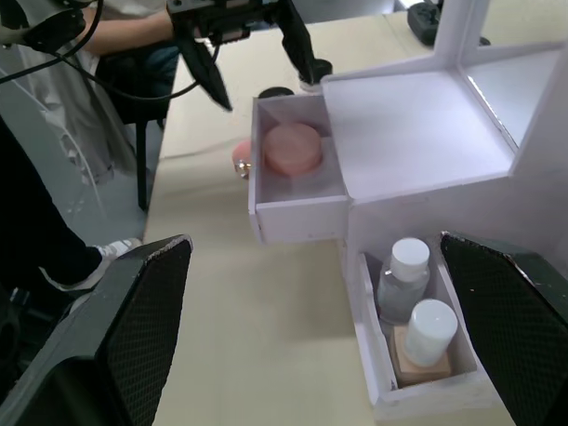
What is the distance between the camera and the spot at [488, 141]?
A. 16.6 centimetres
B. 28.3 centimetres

B. 28.3 centimetres

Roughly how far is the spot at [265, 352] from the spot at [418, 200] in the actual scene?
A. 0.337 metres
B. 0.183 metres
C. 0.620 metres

B. 0.183 metres

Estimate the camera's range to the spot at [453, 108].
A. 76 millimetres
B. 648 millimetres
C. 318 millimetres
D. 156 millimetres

C. 318 millimetres

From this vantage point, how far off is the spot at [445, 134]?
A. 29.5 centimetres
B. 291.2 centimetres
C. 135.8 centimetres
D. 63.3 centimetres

A. 29.5 centimetres

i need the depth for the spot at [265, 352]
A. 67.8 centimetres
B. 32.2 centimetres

B. 32.2 centimetres

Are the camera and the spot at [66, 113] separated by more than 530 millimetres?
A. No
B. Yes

B. Yes

